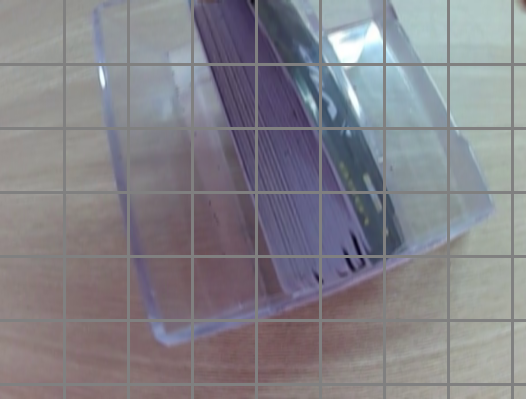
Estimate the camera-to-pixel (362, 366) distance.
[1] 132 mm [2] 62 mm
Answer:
1
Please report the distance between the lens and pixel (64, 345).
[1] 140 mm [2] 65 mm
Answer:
1
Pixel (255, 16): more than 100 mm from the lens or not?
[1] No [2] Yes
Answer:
1
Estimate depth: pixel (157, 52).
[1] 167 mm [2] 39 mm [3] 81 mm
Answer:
1
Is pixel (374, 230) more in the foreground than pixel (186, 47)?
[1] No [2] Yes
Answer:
2
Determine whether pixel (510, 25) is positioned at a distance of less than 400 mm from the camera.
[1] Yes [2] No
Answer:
1
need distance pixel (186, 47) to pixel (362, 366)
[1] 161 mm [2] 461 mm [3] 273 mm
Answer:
1
